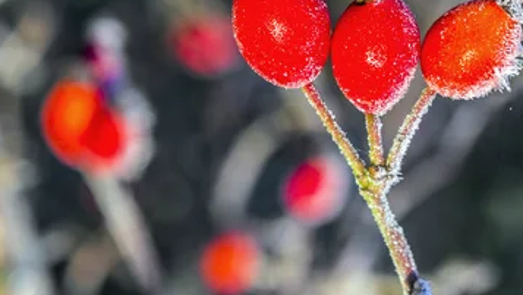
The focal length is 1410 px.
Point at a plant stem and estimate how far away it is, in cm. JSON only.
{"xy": [334, 129], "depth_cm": 16.6}
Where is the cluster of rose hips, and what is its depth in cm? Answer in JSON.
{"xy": [374, 34], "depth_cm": 17.6}
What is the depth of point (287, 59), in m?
0.179
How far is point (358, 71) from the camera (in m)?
0.174
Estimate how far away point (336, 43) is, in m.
0.179
